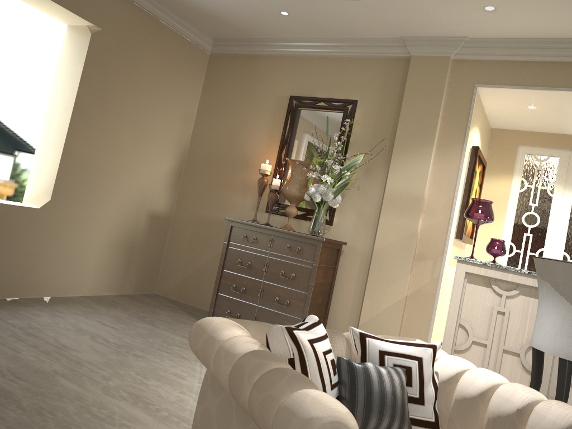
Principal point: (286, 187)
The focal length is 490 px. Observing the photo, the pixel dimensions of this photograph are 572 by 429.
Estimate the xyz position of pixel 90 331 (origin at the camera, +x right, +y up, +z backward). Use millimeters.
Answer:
(-1140, -838, -2889)

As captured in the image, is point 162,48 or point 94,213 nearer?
point 94,213

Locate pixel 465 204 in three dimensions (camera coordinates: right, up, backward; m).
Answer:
(1.29, -0.12, -3.58)

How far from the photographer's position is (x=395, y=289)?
344 cm

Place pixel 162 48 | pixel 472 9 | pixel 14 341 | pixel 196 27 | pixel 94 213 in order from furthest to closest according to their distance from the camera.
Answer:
1. pixel 196 27
2. pixel 162 48
3. pixel 94 213
4. pixel 472 9
5. pixel 14 341

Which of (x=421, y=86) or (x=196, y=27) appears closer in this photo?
(x=421, y=86)

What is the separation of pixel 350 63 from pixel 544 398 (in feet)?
10.1

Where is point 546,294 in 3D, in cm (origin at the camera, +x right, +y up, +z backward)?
(117, -48, -223)

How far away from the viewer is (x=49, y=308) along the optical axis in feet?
10.5

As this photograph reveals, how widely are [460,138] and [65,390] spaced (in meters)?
2.82

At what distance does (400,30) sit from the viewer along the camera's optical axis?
3.58 metres

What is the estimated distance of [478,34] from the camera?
341 centimetres

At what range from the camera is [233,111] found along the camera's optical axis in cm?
440

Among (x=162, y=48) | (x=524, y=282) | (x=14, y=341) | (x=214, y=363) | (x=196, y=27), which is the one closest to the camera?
(x=214, y=363)

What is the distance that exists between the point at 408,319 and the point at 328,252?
713 mm

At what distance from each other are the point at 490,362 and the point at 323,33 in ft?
8.64

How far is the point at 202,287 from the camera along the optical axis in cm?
424

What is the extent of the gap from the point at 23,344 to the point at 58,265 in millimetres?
1157

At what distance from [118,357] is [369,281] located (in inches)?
69.8

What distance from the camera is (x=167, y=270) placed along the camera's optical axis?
4.44m

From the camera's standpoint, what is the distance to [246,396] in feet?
3.34

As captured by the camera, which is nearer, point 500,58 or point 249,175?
point 500,58

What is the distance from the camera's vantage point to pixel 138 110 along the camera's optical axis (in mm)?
3973
